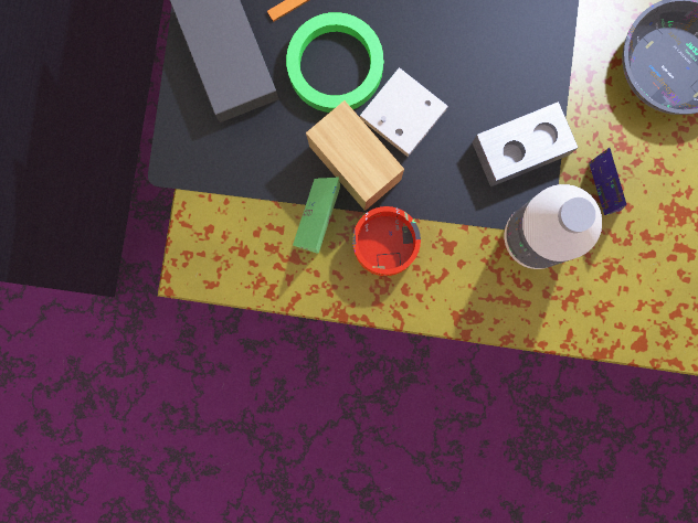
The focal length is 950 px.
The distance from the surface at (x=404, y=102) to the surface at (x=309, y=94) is 100 millimeters.
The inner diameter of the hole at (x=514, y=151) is 23 millimeters.
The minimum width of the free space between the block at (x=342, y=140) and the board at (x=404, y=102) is 10 millimeters.
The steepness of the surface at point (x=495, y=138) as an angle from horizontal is 0 degrees.
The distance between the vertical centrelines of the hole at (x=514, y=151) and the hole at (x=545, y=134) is 36 millimeters.
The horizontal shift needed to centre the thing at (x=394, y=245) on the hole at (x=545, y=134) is 195 millimeters.
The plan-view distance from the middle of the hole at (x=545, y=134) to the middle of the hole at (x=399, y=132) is 148 millimeters.
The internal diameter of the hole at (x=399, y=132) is 8 millimeters.
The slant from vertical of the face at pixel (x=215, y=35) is 90 degrees.
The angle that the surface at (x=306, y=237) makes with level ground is 66 degrees.
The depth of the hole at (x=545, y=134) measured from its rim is 12 millimeters.
